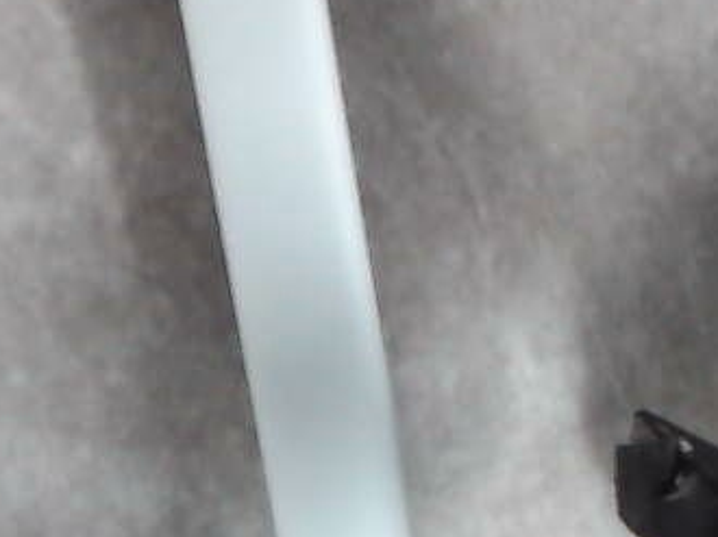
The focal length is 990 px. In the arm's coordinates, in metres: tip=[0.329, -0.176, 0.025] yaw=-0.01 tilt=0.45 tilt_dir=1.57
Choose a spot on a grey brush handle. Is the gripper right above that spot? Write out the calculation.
Grey brush handle: at (290, 294)
Spot straight below the gripper: (294, 448)
Offset right in the image ≈ 0.000 m
Offset up in the image ≈ 0.021 m
Image right, in the arm's axes = (cos(yaw), sin(yaw)) = (cos(-0.01), sin(-0.01)) = (1.000, -0.010)
Image up, in the arm's axes = (-sin(yaw), cos(yaw)) = (0.010, 1.000)
Move = offset right * image right + offset up * image up = 0.000 * (1.000, -0.010) + 0.021 * (0.010, 1.000) = (0.000, 0.021) m
Goal = tip + move = (0.329, -0.176) + (0.000, 0.021) = (0.329, -0.155) m
Length of the move = sqrt(0.000^2 + 0.021^2) = 0.021 m
Lined up (within 0.02 m)? 0.021 >= 0.02, so no
